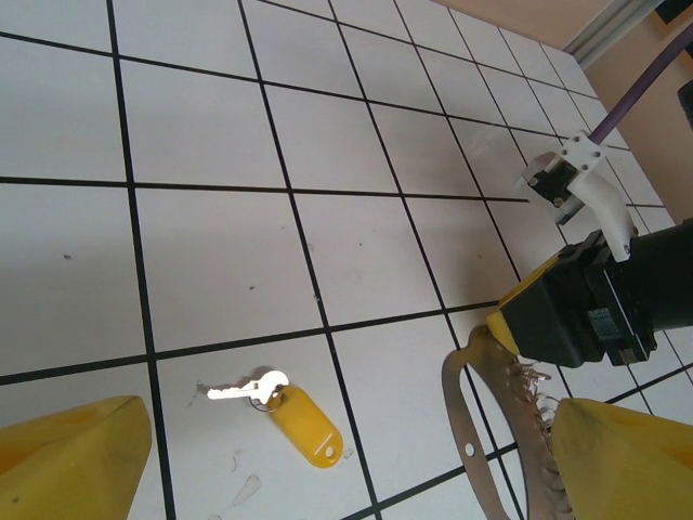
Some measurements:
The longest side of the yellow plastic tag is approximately 2 inches.
